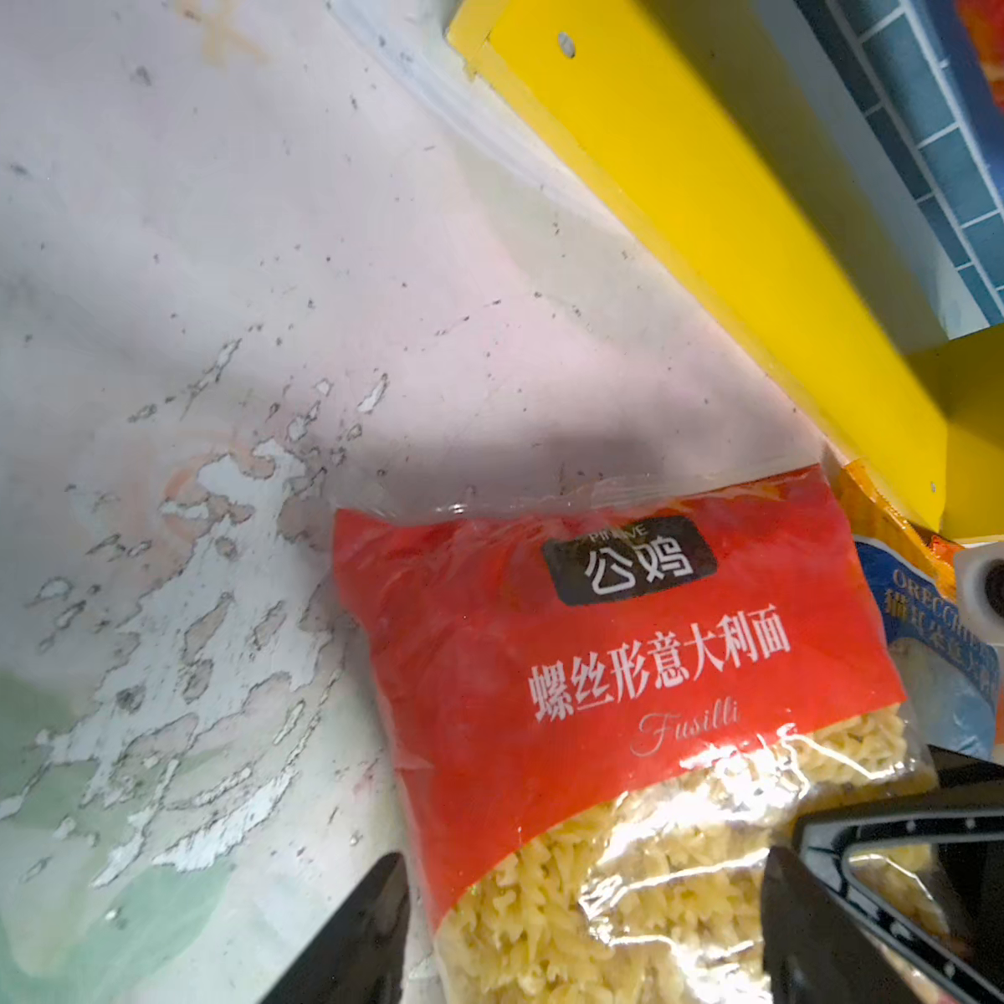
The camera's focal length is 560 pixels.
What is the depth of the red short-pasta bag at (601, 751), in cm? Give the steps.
Real span ≈ 15.1 cm
Edge pixels: (397, 770), (905, 724)
Apparent span = √((905 − 397)² + (770 − 724)²) = 510 px
Distance from the camera = focal length × real span / apparent span = 560 × 15.1 / 510 = 16.6 cm
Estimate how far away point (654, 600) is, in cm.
16.0
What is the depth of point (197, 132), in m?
0.163
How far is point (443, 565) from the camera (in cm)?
16.2
